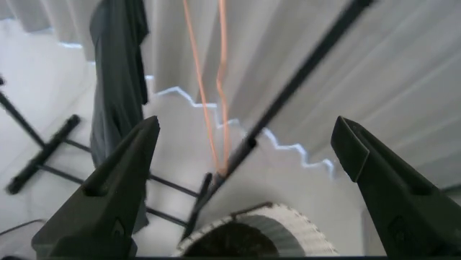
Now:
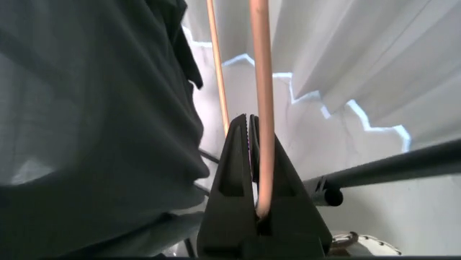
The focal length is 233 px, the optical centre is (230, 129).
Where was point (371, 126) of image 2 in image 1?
[278, 145]
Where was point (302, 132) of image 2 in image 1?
[228, 151]
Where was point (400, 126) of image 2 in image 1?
[299, 144]
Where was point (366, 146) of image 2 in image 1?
[277, 161]
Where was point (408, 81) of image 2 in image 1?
[297, 107]
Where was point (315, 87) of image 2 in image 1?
[234, 115]
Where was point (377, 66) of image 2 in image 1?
[276, 95]
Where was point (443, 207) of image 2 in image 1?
[332, 203]
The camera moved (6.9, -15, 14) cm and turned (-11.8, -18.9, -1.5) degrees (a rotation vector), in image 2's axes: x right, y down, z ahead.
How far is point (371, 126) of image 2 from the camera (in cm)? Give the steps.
Match in image 1: (278, 145)
Lens distortion: small
Corrected for the turn = (278, 145) rotated by (11.8, 18.9, 1.5) degrees = (369, 98)
Disparity in y = 98 − 126 = -28 px
Pixels from centre = 98 − 129 = -31 px
Depth = (focal length × move down − pixels from centre × move ahead) / disparity = (233 × (-15) − (-31) × 14) / (-28) = (-3495 − (-434)) / (-28) = -3061 / (-28) = 109.3 cm
